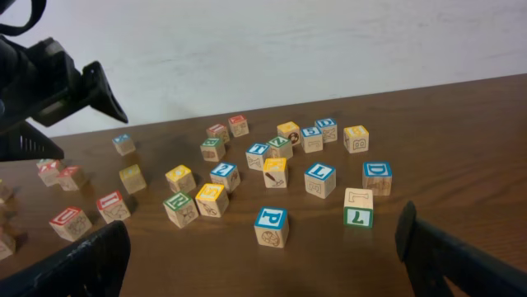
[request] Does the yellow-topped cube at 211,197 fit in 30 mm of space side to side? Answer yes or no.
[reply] No.
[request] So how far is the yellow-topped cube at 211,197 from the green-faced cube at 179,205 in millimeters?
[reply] 39 mm.
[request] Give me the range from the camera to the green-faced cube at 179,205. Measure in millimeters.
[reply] 329 mm.
